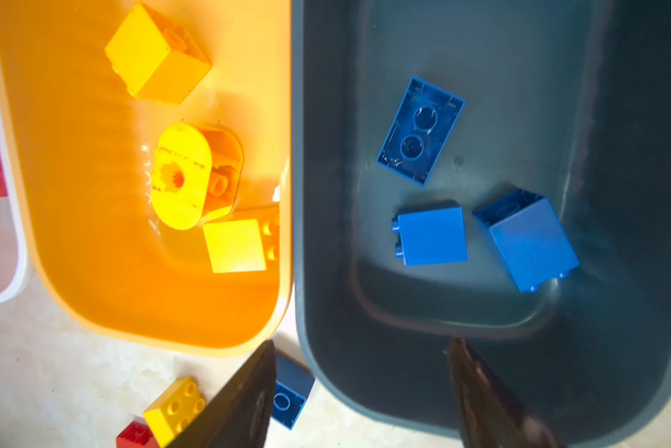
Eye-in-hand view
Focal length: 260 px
> Does nudging the blue brick at (430, 230) on its left side, as the camera sees it, move it farther or closer, relative to the yellow brick at (160, 63)?
(A) farther
(B) closer
A
> Scanning this photo from top to bottom, which of the yellow brick at (160, 63) or the blue brick at (430, 230) do you reach last?
(A) the blue brick
(B) the yellow brick
A
> If the yellow brick at (160, 63) were pushed directly toward the centre of the photo, which way would it move in the image, left or right?
(A) left
(B) right
B
> Looking from the bottom of the picture upward, is the blue brick at (430, 230) seen earlier than the yellow brick at (160, 63)?
(A) no
(B) yes
B
